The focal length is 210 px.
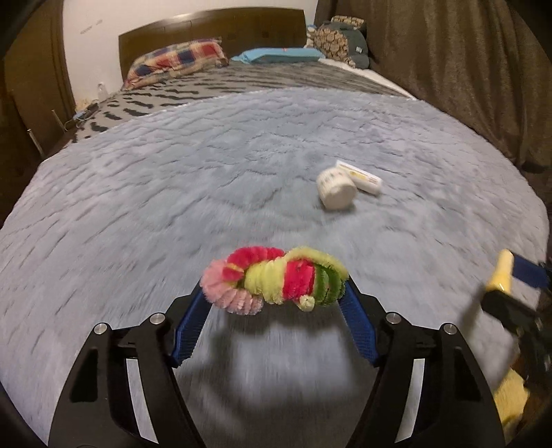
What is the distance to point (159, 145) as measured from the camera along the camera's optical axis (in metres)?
0.29

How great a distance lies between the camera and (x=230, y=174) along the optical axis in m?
0.23

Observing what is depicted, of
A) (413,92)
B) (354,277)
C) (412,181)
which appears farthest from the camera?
(413,92)

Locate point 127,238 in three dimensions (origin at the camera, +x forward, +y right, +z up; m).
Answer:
(0.168, -0.143, -0.016)

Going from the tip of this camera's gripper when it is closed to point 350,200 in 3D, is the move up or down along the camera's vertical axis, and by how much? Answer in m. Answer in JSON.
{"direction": "up", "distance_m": 0.055}

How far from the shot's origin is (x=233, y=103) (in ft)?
1.34

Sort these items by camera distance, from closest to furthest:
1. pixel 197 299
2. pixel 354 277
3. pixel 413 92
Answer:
1. pixel 197 299
2. pixel 354 277
3. pixel 413 92

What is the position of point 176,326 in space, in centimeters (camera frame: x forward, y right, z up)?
(6.8, -3.8, -4.0)

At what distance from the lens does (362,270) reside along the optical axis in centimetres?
15.1

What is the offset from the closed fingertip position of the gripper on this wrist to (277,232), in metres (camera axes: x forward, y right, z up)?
(0.048, 0.002, 0.026)

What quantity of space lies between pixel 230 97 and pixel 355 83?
0.58 m

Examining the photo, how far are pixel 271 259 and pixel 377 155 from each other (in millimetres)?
239

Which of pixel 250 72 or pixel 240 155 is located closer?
pixel 240 155

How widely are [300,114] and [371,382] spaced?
0.39 meters

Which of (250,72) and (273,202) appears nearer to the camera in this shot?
(273,202)

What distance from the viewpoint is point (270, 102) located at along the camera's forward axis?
40.2 centimetres

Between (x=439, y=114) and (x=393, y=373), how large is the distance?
823mm

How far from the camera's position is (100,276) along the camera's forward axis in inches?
5.41

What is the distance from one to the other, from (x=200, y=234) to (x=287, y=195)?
0.09m

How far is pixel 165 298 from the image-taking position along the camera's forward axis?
135 mm

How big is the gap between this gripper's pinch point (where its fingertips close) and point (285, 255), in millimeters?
32

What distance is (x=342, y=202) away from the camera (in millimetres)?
183

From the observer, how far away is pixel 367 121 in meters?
0.35

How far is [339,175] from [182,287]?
158 millimetres

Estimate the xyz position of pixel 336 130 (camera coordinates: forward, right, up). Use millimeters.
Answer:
(311, 96, 148)

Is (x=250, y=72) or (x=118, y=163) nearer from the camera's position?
(x=118, y=163)

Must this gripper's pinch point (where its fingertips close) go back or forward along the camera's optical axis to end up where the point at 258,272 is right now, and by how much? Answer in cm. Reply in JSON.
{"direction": "back", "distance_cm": 3.1}
